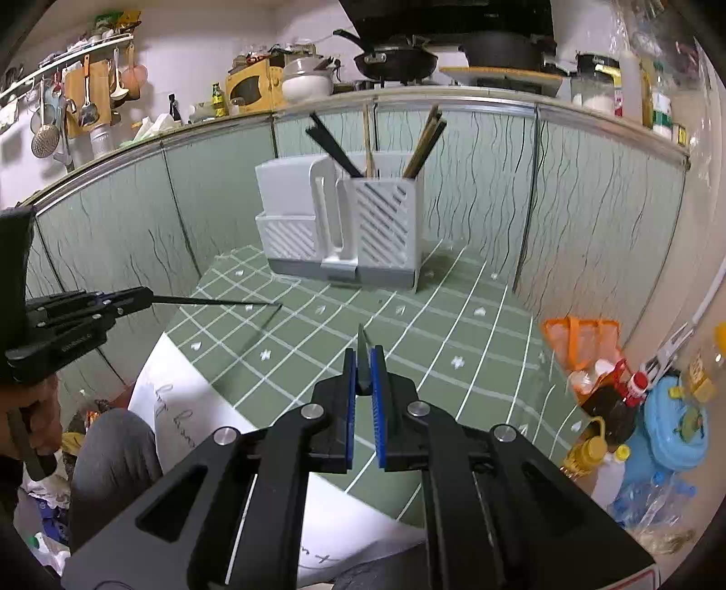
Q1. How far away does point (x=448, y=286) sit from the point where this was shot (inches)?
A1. Approx. 15.7 in

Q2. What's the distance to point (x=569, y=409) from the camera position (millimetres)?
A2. Approx. 232 mm

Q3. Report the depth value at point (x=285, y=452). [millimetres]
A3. Approx. 61 mm

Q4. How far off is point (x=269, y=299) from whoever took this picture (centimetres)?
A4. Approx. 40.1 cm

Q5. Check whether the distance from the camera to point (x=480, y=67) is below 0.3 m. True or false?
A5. False

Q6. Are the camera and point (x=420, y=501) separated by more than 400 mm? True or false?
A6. False

